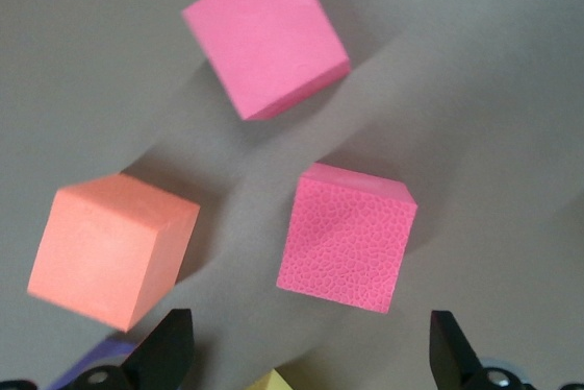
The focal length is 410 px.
Which side of the photo, top or bottom, should a crop start from so that the pale pink block at (262, 29) disappears before the red block at (117, 233)?
=> top
Of the two upright gridlines in a rule-of-thirds overlay, which one, right or left, is closer to the red block at (117, 233)?
=> left
If a vertical line through the gripper splits the frame and I delete the piece holding the red block at (117, 233), is it the right or left piece that gets deleted?
=> left
